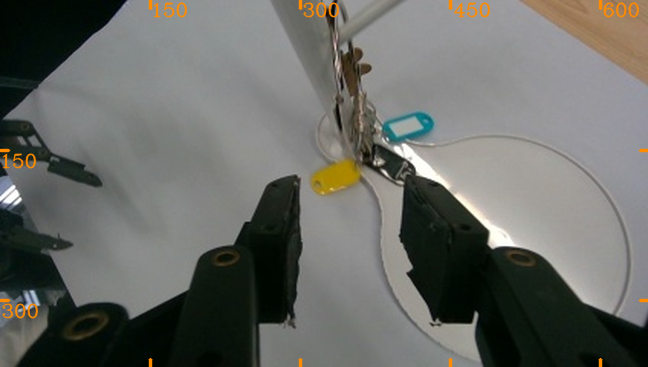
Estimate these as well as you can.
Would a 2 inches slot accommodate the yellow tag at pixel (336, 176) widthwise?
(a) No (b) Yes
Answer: (b) Yes
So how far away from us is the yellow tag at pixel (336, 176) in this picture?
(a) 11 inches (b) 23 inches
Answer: (a) 11 inches
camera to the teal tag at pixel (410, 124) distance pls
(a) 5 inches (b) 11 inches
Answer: (b) 11 inches
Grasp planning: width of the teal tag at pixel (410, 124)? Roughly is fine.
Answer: 1 inch
